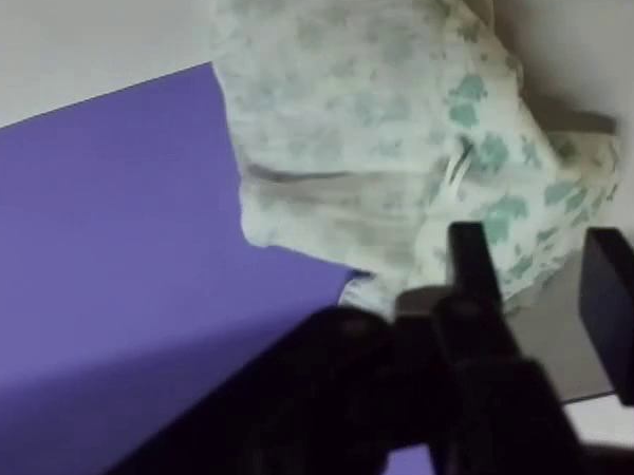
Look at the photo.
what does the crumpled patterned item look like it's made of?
Thin fabric

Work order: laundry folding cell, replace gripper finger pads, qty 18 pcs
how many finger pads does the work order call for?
18 pcs

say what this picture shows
A dark gripper is over a crumpled white cloth with a green print, which lies partly across a flat purple surface.

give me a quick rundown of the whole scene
A white cloth with green patches is bunched up over the edge of a flat purple area, with pale grey and white surfaces around it. The dark, blurry parts of a gripper reach in from the bottom and right of the view.

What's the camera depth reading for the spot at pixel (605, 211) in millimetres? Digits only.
393

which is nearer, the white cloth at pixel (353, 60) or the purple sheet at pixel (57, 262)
white cloth

